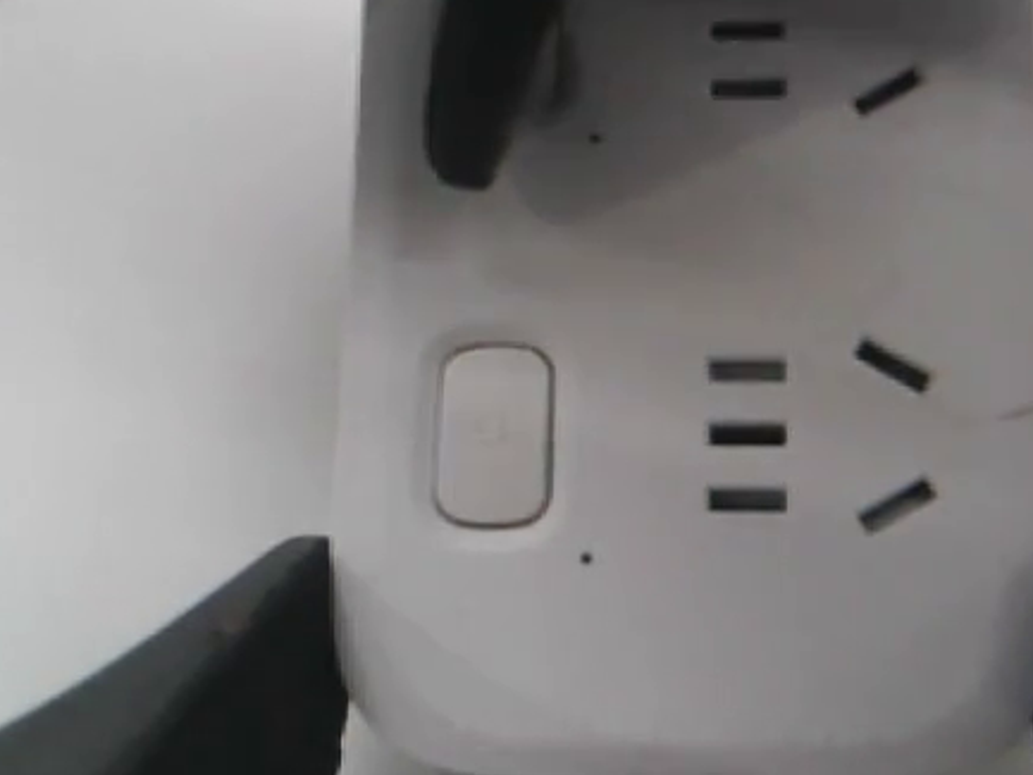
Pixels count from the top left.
I'd like to know the width of the end switch located at (495, 435). Answer: 1.1 cm
Looking at this photo, what's the depth of the power strip located at (685, 656)? Answer: 10.7 cm
how long is the end switch located at (495, 435) Answer: 1.8 cm
camera to the end switch located at (495, 435) distance pls Answer: 11.2 cm
